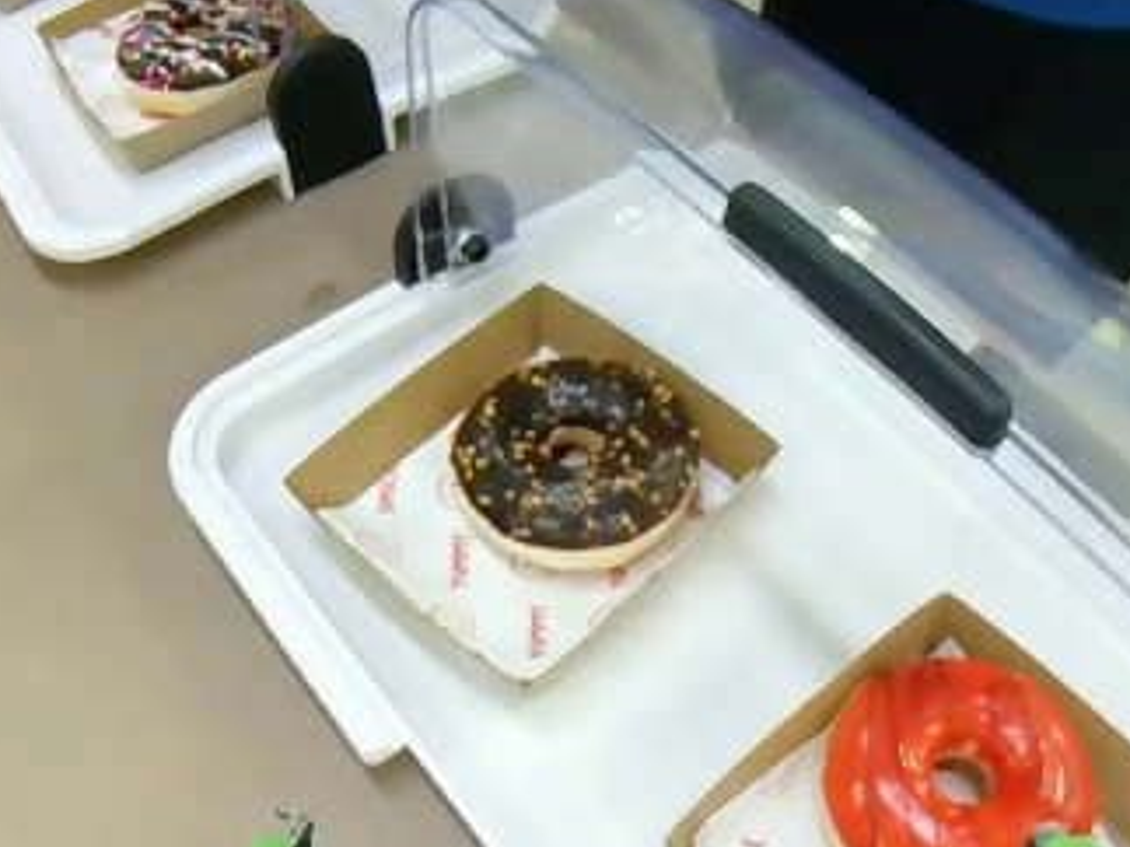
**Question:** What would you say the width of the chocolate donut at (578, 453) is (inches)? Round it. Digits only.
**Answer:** 4

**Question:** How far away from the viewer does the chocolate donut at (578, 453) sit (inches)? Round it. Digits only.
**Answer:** 19

